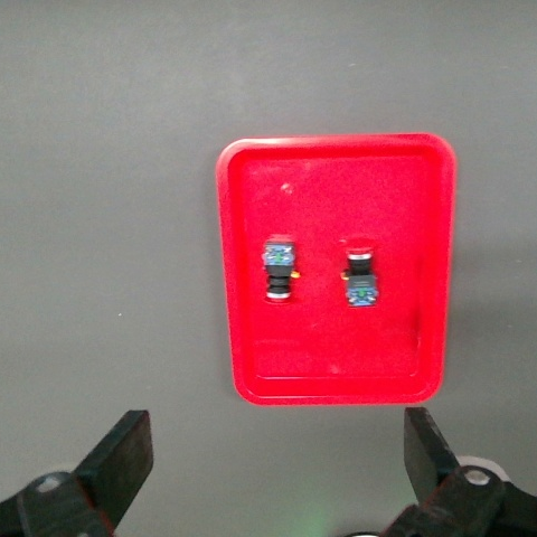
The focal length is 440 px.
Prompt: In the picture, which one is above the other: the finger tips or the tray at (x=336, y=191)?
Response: the tray at (x=336, y=191)

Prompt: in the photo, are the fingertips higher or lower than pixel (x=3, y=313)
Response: lower

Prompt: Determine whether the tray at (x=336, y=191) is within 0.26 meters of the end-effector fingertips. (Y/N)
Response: N

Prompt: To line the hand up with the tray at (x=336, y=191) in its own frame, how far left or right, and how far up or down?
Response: 0.045 meters to the right; 0.128 meters up

